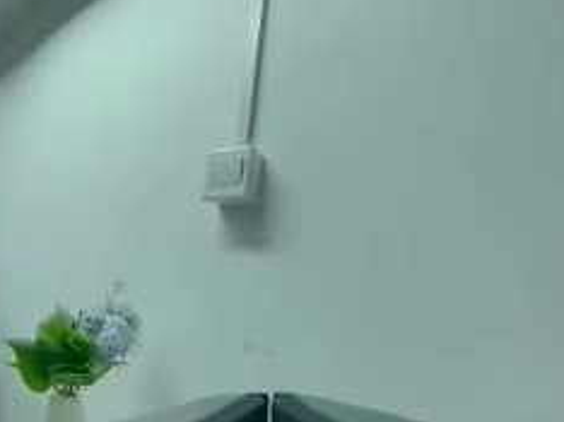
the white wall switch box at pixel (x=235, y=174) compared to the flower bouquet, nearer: the flower bouquet
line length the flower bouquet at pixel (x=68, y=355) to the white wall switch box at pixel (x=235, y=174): 366 mm
